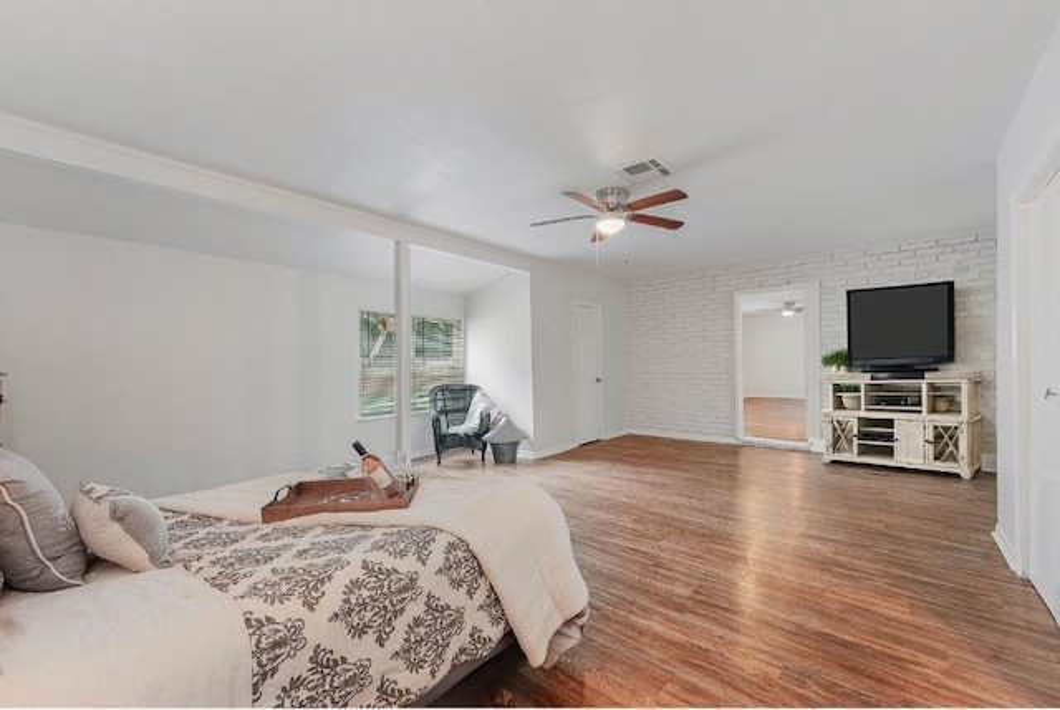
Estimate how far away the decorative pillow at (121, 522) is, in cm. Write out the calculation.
Opposite edges: (70, 508), (170, 546)
True size: about 31.2 cm
Apparent size = sqrt((170 - 70)^2 + (546 - 508)^2) = 107 px
Focal length: about 460 px
Depth = focal length * true size / apparent size = 460 * 31.2 / 107 = 134.1 cm
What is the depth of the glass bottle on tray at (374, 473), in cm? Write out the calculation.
Opposite edges: (352, 443), (395, 496)
True size: about 29.0 cm
Apparent size = sqrt((395 - 352)^2 + (496 - 443)^2) = 68 px
Depth = focal length * true size / apparent size = 460 * 29.0 / 68 = 196.2 cm
